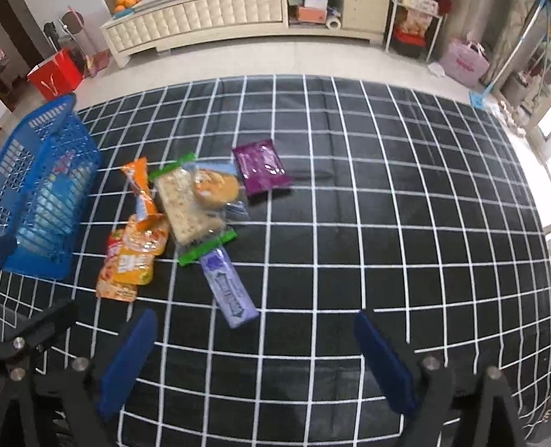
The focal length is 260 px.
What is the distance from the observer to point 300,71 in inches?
42.74

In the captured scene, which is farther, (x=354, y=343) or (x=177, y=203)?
(x=177, y=203)

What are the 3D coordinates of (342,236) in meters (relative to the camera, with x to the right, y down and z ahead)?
(0.072, 0.013, 0.268)

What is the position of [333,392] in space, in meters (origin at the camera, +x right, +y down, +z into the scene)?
(0.059, 0.158, 0.201)

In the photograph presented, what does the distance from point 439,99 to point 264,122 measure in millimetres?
343

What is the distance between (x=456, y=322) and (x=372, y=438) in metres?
0.15

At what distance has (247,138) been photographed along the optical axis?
331mm

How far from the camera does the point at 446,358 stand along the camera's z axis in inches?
8.02

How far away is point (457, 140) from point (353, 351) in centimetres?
36.1

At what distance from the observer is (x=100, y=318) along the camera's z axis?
0.772 feet

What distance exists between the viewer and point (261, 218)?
0.28 m

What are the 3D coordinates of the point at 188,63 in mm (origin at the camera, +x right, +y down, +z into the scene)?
(-463, -912, 1184)

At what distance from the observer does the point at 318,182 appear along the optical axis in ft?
0.97

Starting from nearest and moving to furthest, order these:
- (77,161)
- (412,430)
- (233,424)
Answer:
(412,430)
(233,424)
(77,161)

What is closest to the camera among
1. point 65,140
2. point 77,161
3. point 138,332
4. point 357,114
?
point 138,332

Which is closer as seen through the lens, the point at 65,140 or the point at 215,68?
the point at 65,140

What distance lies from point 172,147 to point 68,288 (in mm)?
246

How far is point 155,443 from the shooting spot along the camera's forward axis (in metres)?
0.17

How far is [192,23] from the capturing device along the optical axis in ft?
3.58

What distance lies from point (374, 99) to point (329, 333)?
35.3 cm

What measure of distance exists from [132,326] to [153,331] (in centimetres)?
1.6

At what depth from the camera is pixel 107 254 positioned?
26.5 centimetres

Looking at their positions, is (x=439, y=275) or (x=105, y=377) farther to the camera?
(x=439, y=275)
